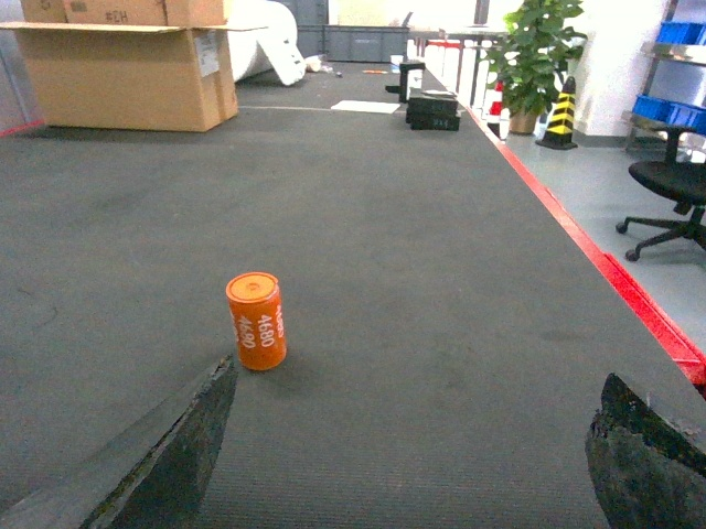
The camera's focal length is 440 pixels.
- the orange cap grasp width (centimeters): 4.1
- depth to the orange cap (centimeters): 37.8
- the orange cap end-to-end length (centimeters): 9.1
